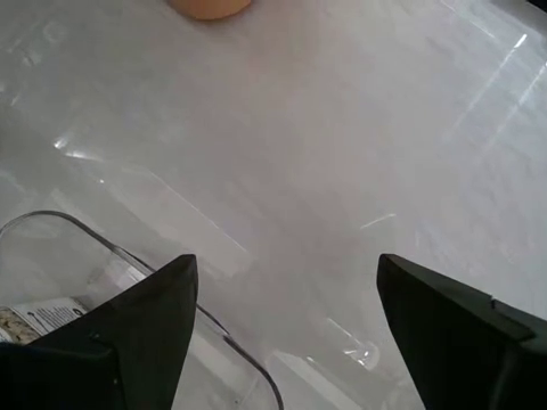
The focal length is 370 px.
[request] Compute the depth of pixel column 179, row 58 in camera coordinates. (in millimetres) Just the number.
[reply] 312
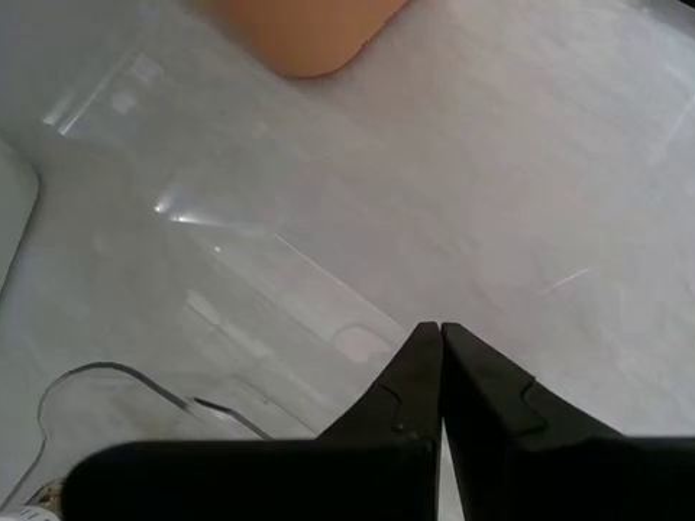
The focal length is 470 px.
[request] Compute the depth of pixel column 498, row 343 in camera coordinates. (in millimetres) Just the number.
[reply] 280
